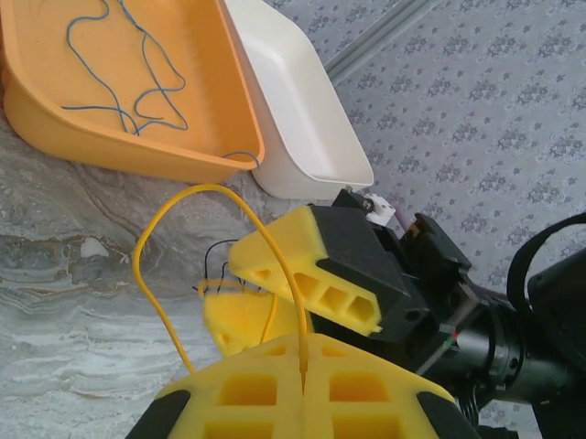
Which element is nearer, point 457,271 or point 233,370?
point 233,370

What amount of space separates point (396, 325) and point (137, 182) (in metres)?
0.304

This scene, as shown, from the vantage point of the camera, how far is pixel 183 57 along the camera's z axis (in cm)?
49.3

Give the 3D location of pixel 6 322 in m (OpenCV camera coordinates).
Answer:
(-0.190, 0.067, 0.232)

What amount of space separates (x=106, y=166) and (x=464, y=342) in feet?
1.028

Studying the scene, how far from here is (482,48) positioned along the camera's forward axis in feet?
2.321

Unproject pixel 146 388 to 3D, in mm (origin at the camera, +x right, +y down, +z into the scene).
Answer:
(-118, 131, 278)

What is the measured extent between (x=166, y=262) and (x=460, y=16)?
0.757m

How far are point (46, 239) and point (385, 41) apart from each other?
801mm

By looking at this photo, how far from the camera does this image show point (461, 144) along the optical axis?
28.71 inches

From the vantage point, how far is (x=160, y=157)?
31.6 centimetres

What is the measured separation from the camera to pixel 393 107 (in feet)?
2.677

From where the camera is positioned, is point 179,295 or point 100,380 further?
point 179,295

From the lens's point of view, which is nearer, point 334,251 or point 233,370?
point 233,370

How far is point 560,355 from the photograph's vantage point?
0.190 metres

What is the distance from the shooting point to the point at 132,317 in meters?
0.294

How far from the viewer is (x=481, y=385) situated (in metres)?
0.177
